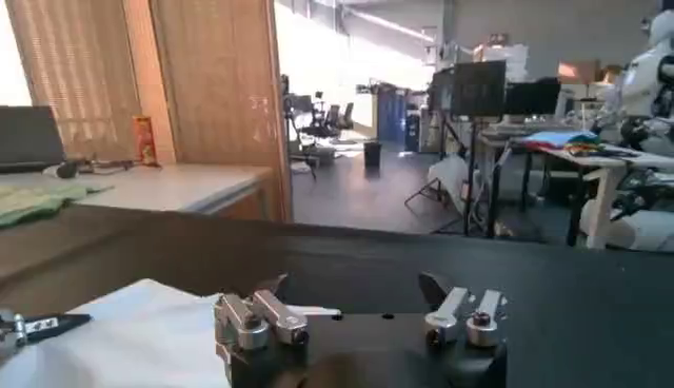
Which has the lower depth value, pixel <127, 369> or pixel <542, 111>?
pixel <127, 369>
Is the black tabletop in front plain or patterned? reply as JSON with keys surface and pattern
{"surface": "black tabletop", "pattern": "plain"}
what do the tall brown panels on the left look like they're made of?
They look like wood.
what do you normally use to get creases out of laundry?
An iron
Has the spot at pixel <137, 328> got more than 670 millimetres of space between it and the camera? True or false?
false
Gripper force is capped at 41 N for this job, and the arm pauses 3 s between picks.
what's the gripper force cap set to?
41 N
I want to know how far pixel <531, 310> is from the camera. Answer in millimeters. Leave out the unit.
444
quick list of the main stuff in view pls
I can see a black tabletop, a white sheet of material, a gripper, a side table with a red tube on it, monitors, office chairs, a dark bin and a white humanoid robot.
